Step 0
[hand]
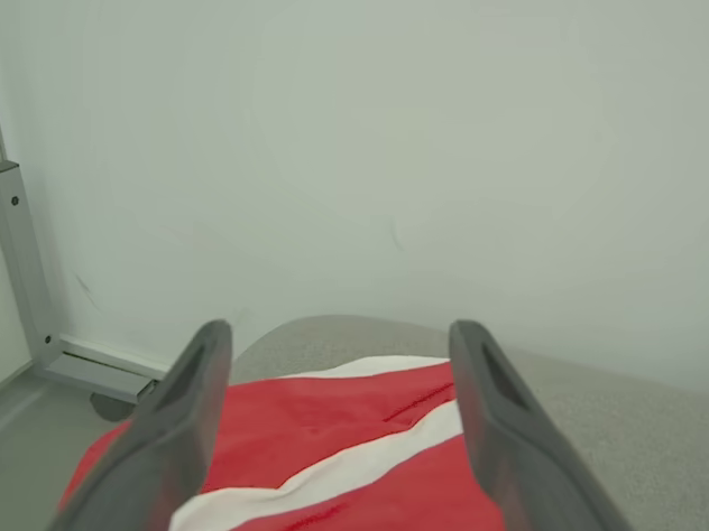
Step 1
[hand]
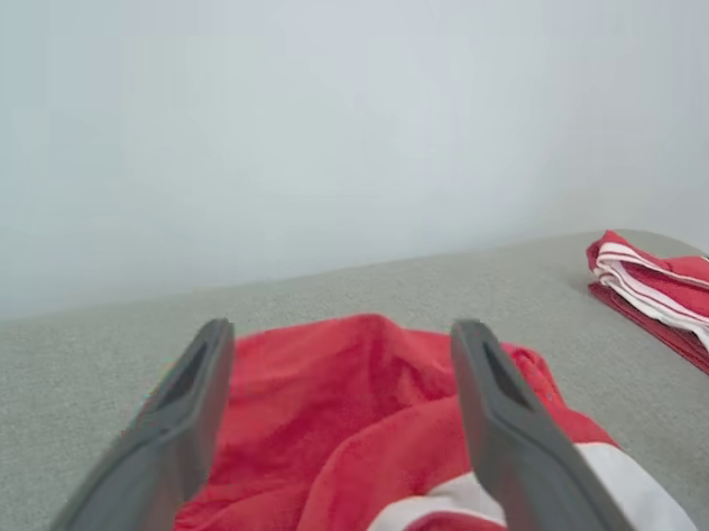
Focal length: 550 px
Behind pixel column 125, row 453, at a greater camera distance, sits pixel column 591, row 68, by 23.5 in.
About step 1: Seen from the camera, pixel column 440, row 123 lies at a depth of 23.4 in.
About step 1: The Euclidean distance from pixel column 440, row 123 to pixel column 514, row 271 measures 7.1 in.
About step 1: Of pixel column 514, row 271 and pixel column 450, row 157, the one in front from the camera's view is pixel column 514, row 271.
